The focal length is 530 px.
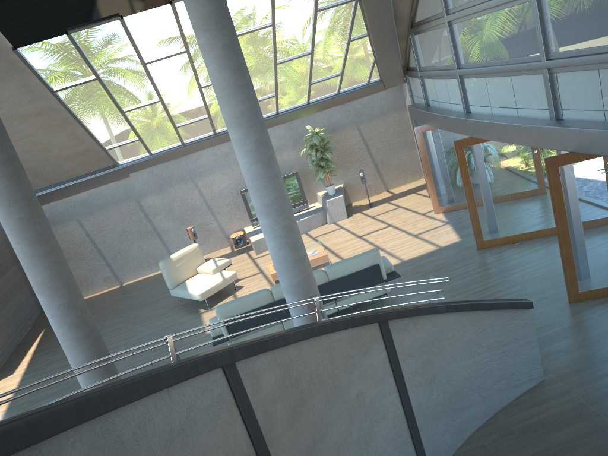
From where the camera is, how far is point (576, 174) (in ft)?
20.6

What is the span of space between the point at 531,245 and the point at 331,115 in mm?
6731

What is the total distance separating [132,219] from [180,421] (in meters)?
11.9

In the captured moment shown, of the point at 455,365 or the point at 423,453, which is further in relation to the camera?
the point at 455,365

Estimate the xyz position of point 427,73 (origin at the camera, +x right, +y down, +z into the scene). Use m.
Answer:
(2.47, -3.10, 10.55)

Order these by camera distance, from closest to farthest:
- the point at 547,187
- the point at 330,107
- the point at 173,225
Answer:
the point at 547,187, the point at 330,107, the point at 173,225

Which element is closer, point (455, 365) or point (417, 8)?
point (455, 365)

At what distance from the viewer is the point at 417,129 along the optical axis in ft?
36.3

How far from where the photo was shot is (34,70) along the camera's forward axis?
7909mm

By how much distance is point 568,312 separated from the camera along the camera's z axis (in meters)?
6.66

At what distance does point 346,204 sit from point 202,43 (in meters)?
9.81

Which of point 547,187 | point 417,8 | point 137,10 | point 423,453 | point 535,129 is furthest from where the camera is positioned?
point 417,8

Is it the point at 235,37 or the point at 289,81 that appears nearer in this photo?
the point at 235,37

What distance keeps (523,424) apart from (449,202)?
6.87 metres

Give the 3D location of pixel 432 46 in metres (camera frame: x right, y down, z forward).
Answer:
(2.42, -3.41, 9.90)

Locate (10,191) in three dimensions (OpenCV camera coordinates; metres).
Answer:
(-2.69, -0.34, 4.84)

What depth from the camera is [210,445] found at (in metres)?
2.40

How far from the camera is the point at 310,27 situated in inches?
373

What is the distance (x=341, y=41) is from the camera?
10.3m

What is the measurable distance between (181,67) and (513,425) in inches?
297

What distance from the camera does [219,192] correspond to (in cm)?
1371

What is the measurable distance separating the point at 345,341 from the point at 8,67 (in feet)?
22.5

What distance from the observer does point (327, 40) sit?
10.1 metres
